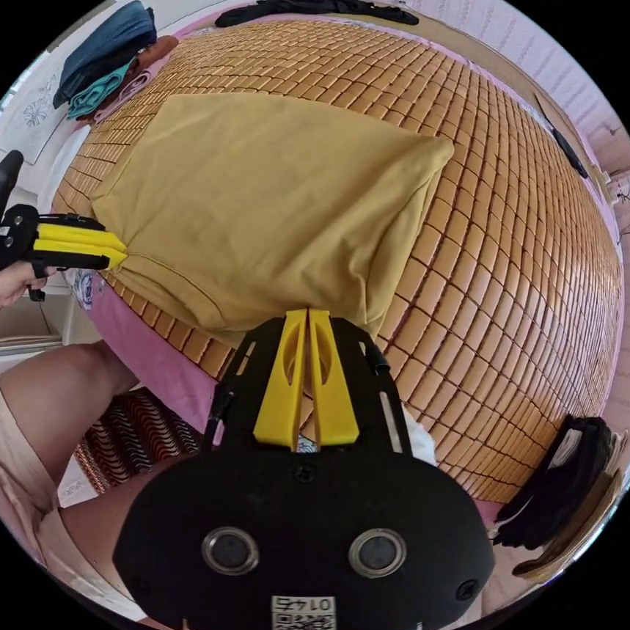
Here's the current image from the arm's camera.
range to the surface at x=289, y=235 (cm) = 17
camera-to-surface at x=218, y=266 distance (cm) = 16
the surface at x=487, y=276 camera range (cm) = 16
